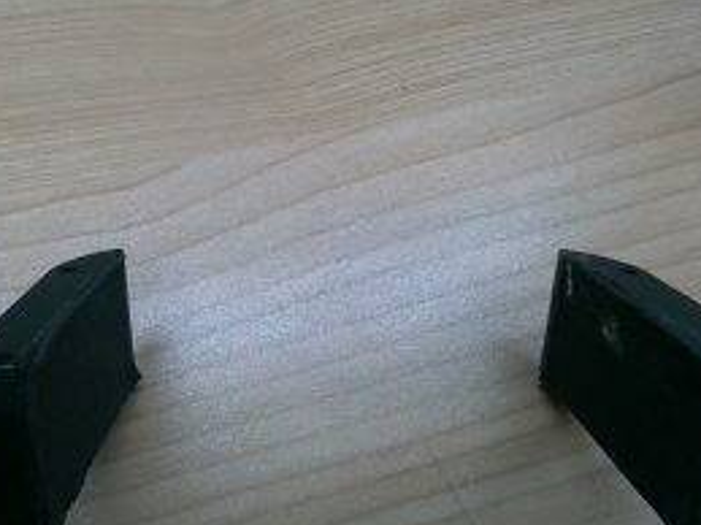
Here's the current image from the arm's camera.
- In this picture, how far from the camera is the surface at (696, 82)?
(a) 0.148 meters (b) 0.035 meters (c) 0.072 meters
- a
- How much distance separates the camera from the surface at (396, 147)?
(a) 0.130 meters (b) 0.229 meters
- a
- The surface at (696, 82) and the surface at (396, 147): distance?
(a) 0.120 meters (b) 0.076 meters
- b
